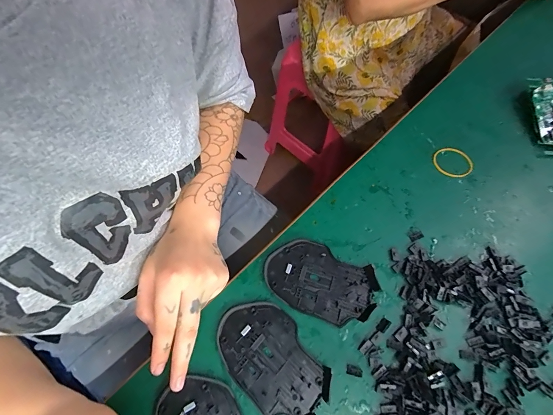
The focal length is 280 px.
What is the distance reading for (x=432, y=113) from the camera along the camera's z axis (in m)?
0.439

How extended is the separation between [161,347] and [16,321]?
0.346ft

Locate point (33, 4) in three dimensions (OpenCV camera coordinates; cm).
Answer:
(-11.5, -9.6, 13.5)

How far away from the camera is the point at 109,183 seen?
197 millimetres

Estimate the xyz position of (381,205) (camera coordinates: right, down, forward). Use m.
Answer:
(0.127, -0.003, 0.346)

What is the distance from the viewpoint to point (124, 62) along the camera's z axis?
0.181 m

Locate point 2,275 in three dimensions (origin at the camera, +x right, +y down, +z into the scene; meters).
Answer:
(-0.169, 0.042, 0.176)

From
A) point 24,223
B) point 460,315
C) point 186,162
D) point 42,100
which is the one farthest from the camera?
point 460,315

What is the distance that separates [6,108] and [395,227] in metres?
0.341

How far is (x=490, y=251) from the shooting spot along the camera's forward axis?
314 millimetres

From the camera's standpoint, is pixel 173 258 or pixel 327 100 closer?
pixel 173 258

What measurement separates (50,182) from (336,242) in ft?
0.859

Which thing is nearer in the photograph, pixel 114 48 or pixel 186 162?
pixel 114 48

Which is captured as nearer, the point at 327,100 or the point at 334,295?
the point at 334,295

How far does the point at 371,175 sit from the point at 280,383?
25.8 centimetres

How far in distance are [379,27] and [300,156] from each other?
0.543 metres

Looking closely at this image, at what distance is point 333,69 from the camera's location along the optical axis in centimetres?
66.9

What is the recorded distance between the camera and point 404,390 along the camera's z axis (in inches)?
9.92

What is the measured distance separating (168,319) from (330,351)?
0.508 ft

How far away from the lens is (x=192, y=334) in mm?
255

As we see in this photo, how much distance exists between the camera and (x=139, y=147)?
0.208m

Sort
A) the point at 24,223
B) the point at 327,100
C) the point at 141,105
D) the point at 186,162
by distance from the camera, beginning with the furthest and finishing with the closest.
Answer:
1. the point at 327,100
2. the point at 186,162
3. the point at 141,105
4. the point at 24,223

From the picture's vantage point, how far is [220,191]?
0.351 m
